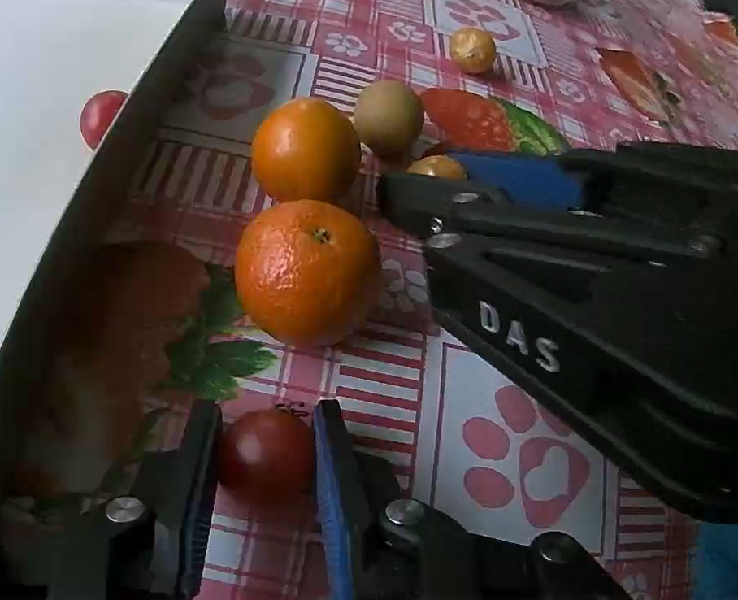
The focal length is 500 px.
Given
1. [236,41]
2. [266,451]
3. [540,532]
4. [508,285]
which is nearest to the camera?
[508,285]

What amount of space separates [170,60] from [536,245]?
0.440ft

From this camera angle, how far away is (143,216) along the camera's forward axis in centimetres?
14.7

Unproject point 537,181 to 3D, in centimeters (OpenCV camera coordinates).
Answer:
(5.4, -3.6, 14.8)

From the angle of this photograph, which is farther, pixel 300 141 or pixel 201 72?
pixel 201 72

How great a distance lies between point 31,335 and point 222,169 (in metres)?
0.089

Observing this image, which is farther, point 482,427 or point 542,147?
point 542,147

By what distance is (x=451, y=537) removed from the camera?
76mm

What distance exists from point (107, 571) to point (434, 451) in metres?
0.099

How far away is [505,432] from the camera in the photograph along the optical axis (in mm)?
148

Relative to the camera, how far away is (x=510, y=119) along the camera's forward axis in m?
0.220

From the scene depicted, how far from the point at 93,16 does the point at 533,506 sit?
0.876 ft

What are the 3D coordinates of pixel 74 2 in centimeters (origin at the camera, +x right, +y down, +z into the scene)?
(-13.8, -15.0, 18.4)

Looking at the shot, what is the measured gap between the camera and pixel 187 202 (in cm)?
15.4

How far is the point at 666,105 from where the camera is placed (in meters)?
0.292

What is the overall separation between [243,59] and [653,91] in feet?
0.923

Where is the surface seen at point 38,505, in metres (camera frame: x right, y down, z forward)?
(-0.082, 0.055, 0.101)

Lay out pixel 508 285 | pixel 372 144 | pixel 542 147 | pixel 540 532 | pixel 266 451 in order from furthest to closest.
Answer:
pixel 542 147 → pixel 372 144 → pixel 540 532 → pixel 266 451 → pixel 508 285

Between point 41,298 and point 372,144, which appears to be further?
point 372,144

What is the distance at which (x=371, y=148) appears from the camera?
178 mm

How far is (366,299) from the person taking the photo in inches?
5.06

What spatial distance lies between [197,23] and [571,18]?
0.285 m

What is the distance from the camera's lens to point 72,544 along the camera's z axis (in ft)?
0.202
